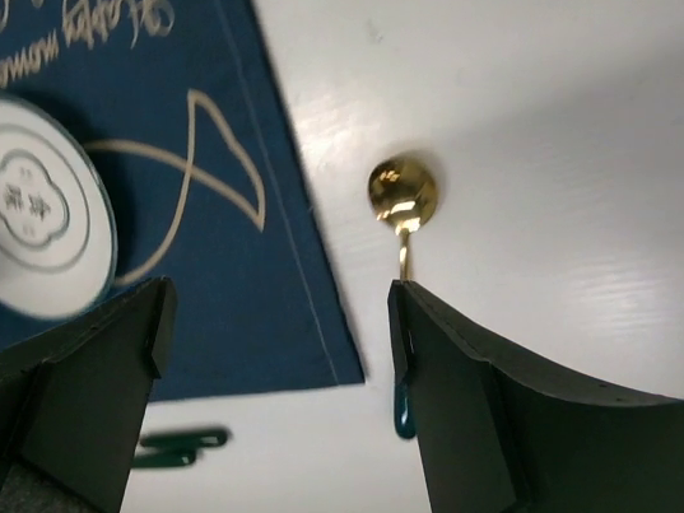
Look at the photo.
Along the approach vector, what's the offset from the TCP to the spoon at (403,189)?
11.7 cm

From the wrist camera, does the spoon at (403,189) show up left or right of the gripper?
right

